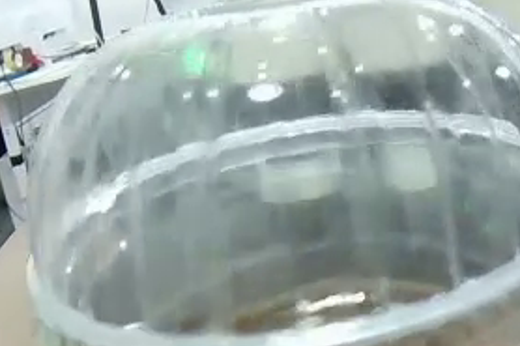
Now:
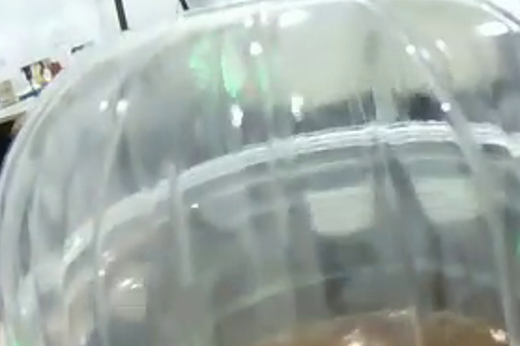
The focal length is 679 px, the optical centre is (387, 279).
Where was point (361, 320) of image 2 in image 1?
moved
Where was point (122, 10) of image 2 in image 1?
out of view
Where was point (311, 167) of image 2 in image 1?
moved
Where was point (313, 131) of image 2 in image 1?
moved
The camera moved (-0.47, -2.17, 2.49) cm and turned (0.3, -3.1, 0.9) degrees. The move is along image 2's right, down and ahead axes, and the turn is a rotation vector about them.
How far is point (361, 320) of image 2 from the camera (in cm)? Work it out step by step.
In image 1: it moved, so can't triangulate
Estimated depth ~ 7.7 cm
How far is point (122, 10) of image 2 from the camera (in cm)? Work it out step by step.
In image 1: out of view, so can't triangulate
Estimated depth ~ 211.6 cm
